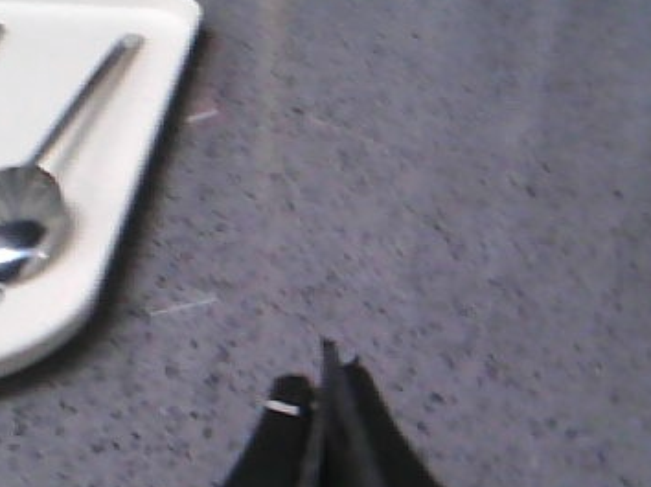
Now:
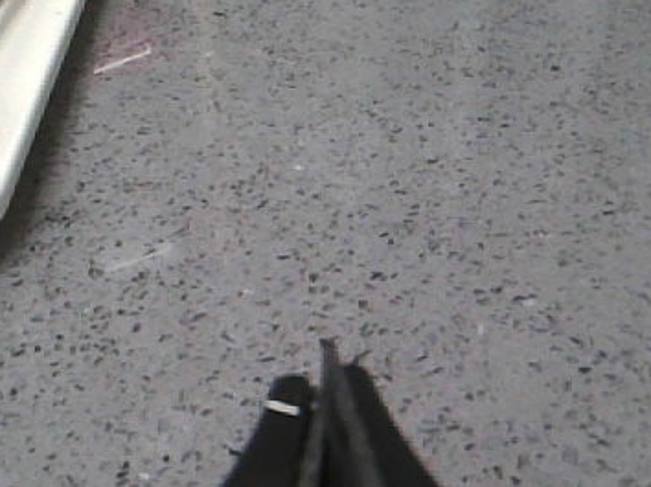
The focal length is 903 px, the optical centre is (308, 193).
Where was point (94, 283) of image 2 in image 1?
[170, 383]
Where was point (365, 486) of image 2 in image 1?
on the gripper
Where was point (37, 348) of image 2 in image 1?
[115, 445]
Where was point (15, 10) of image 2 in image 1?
[107, 92]
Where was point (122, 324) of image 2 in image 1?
[194, 427]
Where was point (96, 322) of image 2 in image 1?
[170, 423]
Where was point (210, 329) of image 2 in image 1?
hidden
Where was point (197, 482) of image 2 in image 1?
out of view
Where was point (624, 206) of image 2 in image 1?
out of view
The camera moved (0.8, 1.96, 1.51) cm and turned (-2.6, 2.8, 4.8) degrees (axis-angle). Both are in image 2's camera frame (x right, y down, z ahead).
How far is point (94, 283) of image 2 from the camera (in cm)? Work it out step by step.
In image 1: (170, 383)
Lens distortion: small
Corrected for the turn = (170, 383) rotated by (2.6, -2.8, -4.8) degrees = (141, 355)
Parallax in y = 355 − 283 = 72 px
Pixels from centre = 355 − 193 = 162 px
Depth = (focal length × move down − pixels from centre × move ahead) ÷ parallax = (903 × 1.96 − 162 × 1.51) ÷ 72 = (1769.88 − 244.62) ÷ 72 = 1525.26 ÷ 72 = 21.2 cm
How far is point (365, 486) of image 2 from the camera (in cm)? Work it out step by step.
In image 1: it moves with the camera, so can't triangulate
Estimated depth ≈ 8.5 cm
